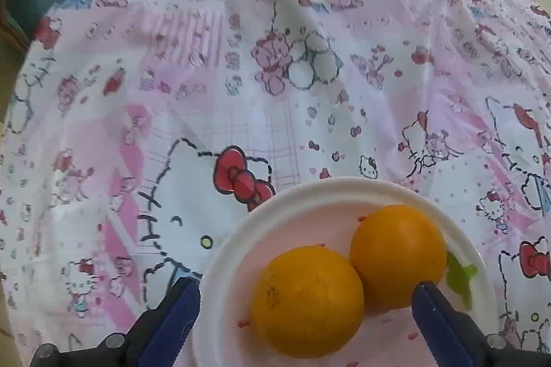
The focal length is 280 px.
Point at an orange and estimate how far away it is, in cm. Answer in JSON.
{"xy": [309, 294], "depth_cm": 12.9}
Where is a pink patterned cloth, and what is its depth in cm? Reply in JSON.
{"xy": [223, 69], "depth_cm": 23.4}
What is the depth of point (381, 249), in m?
0.147
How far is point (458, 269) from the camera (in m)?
0.180
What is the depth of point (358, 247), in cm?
15.5
